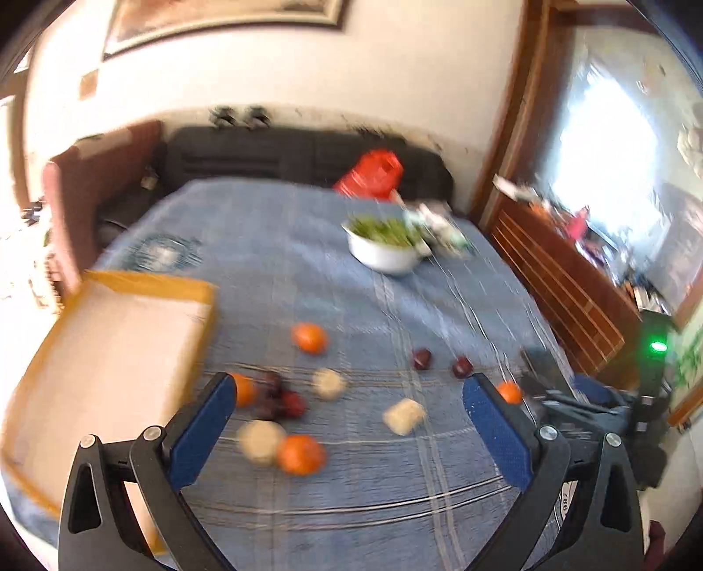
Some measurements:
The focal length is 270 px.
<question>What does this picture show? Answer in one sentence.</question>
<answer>It shows a gripper's view of a cloth-covered table in a room, with small round items, a tray and a bowl of greenery on it.</answer>
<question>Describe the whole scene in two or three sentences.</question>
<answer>A table covered with a blue striped cloth stands in a room, with small orange, dark red and pale items scattered on it beside a shallow tray with a yellow rim. A white bowl of greenery and a red plastic bag are toward the far side, in front of a dark sofa. Gripper fingers with blue pads reach in from the bottom of the view.</answer>
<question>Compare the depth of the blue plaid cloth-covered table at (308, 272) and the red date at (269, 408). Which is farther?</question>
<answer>the blue plaid cloth-covered table</answer>
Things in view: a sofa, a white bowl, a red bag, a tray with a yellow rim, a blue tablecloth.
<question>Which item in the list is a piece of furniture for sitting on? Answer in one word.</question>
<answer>Sofa</answer>
